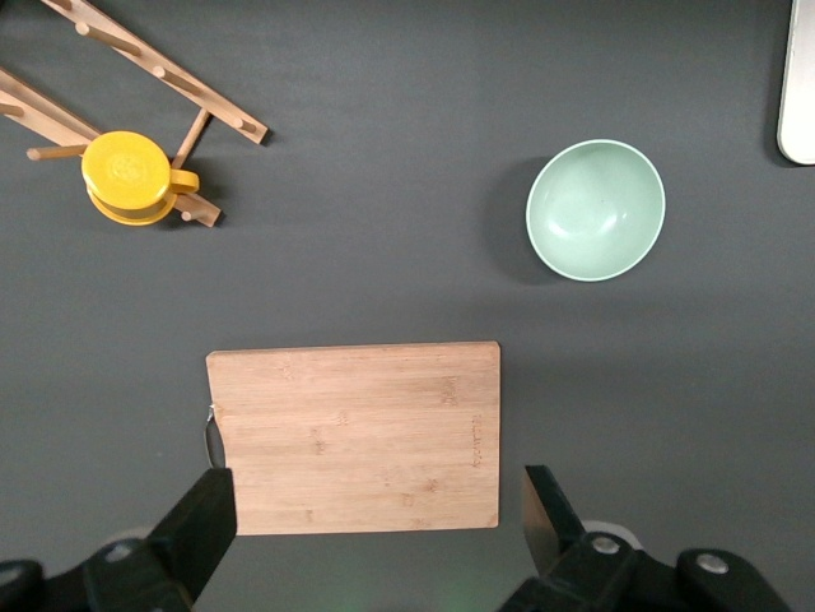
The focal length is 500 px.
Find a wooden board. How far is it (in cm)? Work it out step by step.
Position in the image: (349, 439)
Opposite edges: (225, 444), (498, 434)
Size in pixels = sqrt((498 - 225)^2 + (444 - 434)^2) = 273 px
Actual size ≈ 32.3 cm
Depth = focal length * actual size / size in pixels = 500 * 32.3 / 273 = 59.2 cm
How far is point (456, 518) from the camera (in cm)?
60.9
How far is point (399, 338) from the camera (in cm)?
56.3
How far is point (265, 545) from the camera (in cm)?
63.2
